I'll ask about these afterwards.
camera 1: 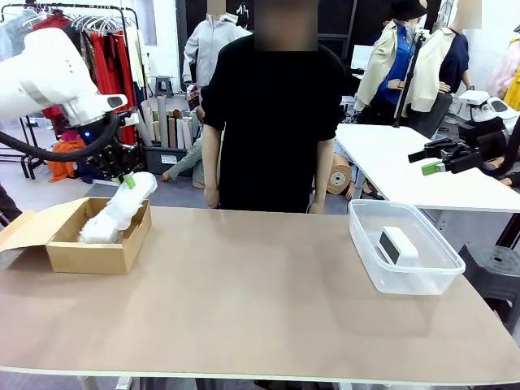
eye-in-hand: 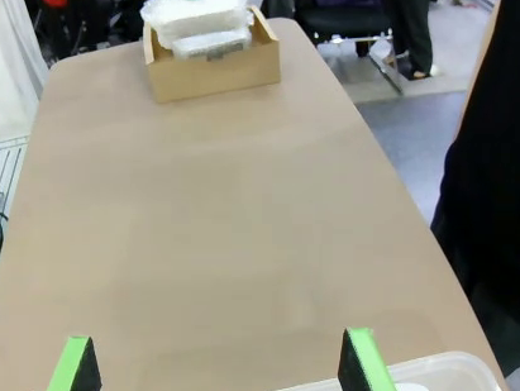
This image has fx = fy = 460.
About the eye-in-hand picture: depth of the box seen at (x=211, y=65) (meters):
0.81
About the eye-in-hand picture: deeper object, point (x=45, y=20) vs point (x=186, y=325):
point (x=45, y=20)
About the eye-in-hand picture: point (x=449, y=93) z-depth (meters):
2.46
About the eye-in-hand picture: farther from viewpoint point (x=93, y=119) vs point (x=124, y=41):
point (x=124, y=41)
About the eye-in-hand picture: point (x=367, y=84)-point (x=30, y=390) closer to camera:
point (x=30, y=390)
